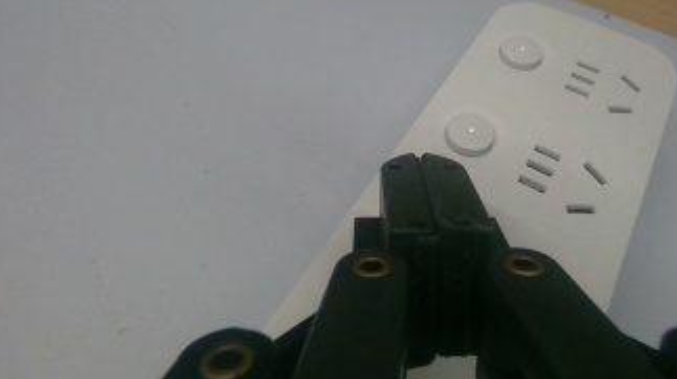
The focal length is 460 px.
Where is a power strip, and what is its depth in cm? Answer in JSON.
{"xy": [546, 112], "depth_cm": 13.7}
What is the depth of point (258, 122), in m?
0.174
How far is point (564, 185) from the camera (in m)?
0.123
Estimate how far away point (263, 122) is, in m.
0.174
